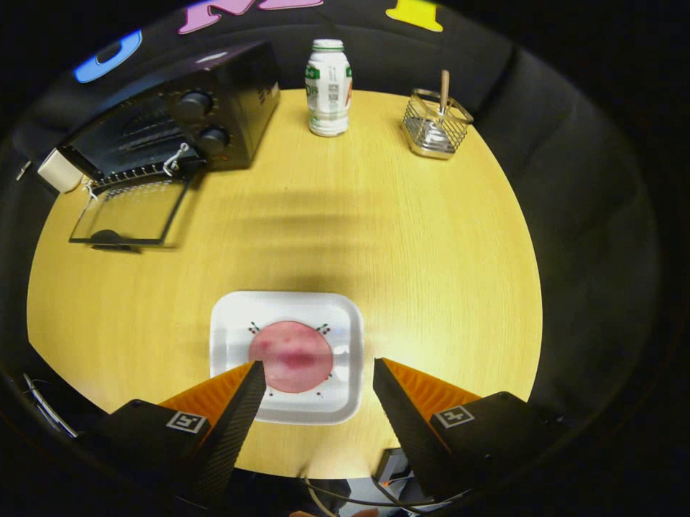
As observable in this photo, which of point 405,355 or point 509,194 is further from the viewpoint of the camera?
point 509,194

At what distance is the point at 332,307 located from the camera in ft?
0.775

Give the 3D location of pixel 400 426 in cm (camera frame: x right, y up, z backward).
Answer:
(2.9, -8.9, -8.1)

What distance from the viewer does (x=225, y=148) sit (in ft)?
0.759

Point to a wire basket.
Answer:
(435, 126)

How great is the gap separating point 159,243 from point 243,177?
6.00 inches

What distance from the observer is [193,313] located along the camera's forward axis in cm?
22.6

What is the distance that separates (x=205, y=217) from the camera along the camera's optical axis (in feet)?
0.866

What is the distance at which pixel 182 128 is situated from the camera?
176 mm

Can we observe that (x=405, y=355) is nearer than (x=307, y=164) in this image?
Yes

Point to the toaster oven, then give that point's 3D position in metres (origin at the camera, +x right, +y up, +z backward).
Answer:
(191, 122), at (-0.158, 0.173, -0.171)

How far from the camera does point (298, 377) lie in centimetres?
20.4

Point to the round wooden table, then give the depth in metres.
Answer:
(428, 237), 0.274 metres

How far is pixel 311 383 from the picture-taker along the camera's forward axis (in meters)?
0.204

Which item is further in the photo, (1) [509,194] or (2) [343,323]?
(1) [509,194]

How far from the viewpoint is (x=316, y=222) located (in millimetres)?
270

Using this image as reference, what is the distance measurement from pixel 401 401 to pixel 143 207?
412mm

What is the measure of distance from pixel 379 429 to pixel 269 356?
161mm

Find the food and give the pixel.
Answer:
[292, 355]

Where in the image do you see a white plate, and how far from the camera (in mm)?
[227, 323], 220 mm

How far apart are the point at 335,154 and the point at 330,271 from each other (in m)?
0.197

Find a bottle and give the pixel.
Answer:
(328,86)

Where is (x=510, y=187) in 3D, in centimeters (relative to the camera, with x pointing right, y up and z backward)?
(29.8, 14.5, -32.3)
